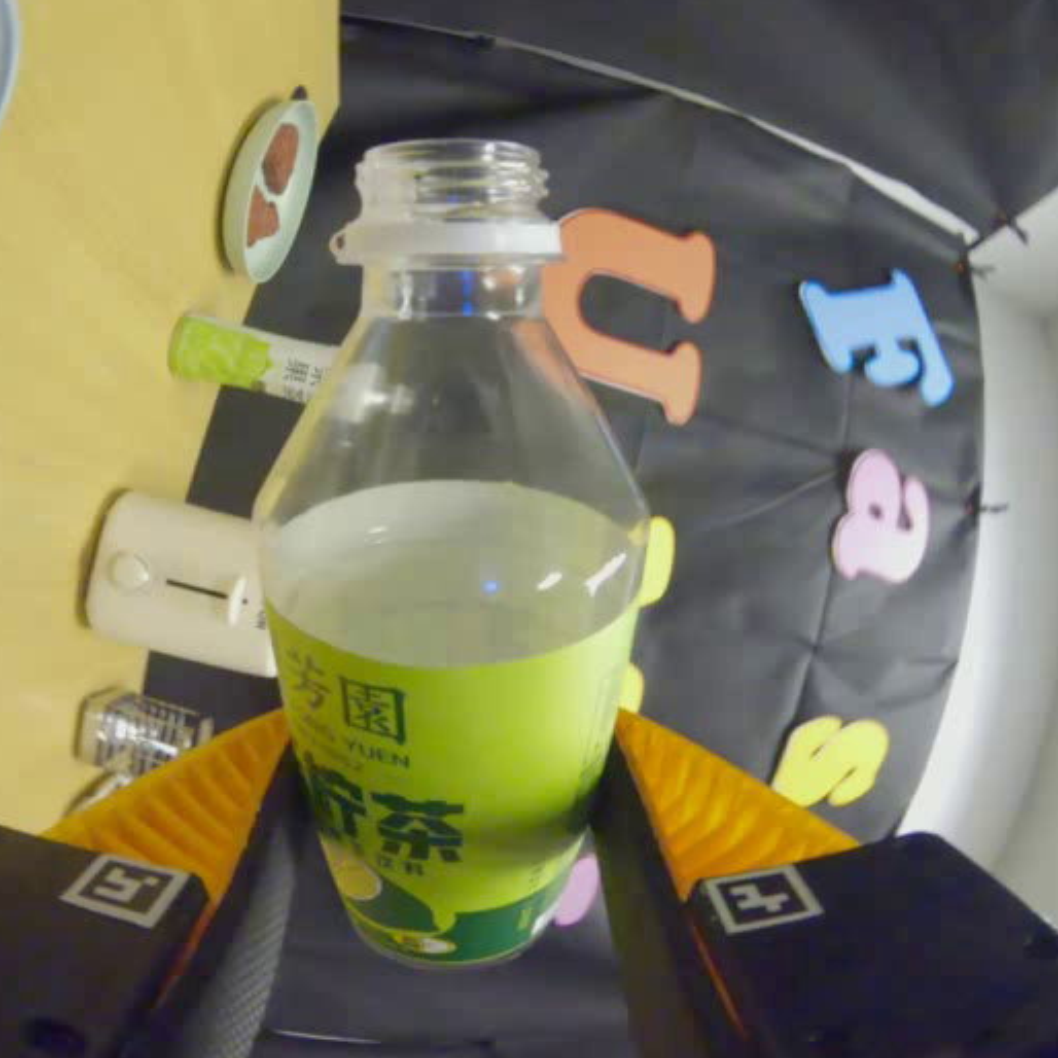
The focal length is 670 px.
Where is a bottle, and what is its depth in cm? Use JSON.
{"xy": [451, 511], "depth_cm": 8.6}
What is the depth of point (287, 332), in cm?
80.3
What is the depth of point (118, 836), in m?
0.075
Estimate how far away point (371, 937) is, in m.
0.121
